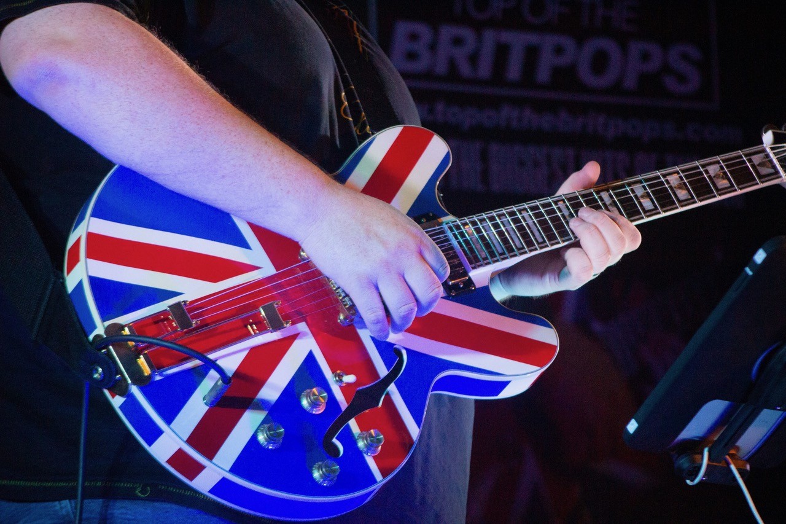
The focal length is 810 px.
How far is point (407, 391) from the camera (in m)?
0.820
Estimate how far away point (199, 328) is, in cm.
71.8
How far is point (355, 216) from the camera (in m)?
0.738
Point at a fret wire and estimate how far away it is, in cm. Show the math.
Pixel: (496, 235)
Edges: (485, 212), (506, 257)
Size in the image = √((506 - 485)² + (257 - 212)²) = 50 px
Real size ≈ 5.5 cm
Distance = focal length × real size / size in the image = 810 × 5.5 / 50 = 89.1 cm
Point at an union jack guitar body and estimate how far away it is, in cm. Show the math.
Pixel: (285, 338)
Edges: (81, 319), (552, 358)
Size in the image = √((552 - 81)² + (358 - 319)²) = 473 px
Real size ≈ 43.6 cm
Distance = focal length × real size / size in the image = 810 × 43.6 / 473 = 74.7 cm
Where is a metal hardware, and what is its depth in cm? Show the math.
Pixel: (126, 361)
Edges: (111, 324), (137, 384)
Size in the image = √((137 - 111)² + (384 - 324)²) = 65 px
Real size ≈ 5.5 cm
Distance = focal length × real size / size in the image = 810 × 5.5 / 65 = 68.5 cm
